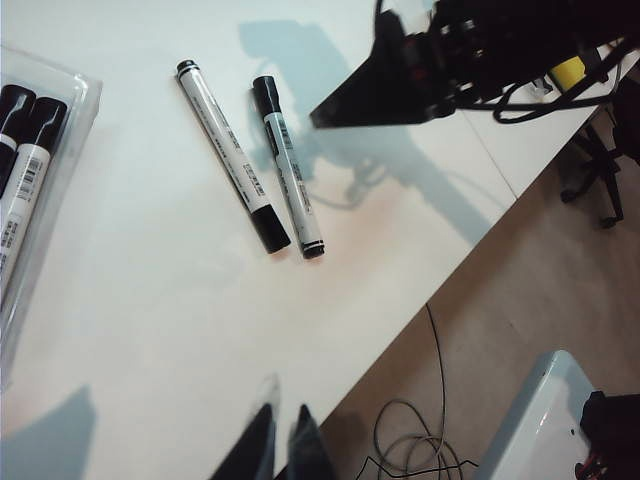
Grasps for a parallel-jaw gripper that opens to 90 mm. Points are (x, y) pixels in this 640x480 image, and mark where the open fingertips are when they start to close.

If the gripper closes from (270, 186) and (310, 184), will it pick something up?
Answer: Yes

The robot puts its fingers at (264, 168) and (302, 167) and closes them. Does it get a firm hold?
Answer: Yes

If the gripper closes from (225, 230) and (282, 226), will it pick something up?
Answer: No

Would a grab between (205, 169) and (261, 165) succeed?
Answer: Yes

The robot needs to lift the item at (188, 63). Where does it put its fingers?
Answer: [[208, 165], [250, 154]]

